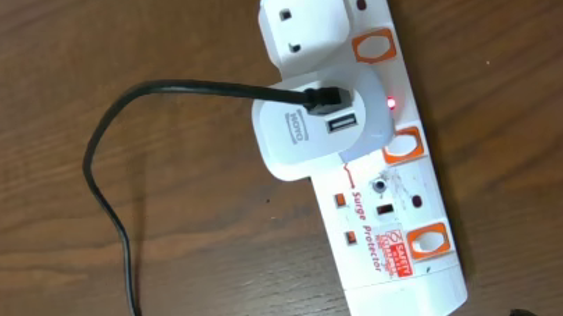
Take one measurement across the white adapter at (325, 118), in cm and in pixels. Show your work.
Real size ~ 6.4 cm
Edges: (258, 139), (385, 101)
Size in the image = sqrt((385 - 258)**2 + (139 - 101)**2) = 133 px
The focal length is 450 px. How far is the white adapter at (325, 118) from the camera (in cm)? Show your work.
Depth = focal length * real size / size in the image = 450 * 6.4 / 133 = 21.7 cm
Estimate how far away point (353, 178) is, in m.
0.249
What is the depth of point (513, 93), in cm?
24.2
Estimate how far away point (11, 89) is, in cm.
34.7
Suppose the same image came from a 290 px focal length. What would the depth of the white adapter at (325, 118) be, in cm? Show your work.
Depth = focal length * real size / size in the image = 290 * 6.4 / 133 = 14.0 cm
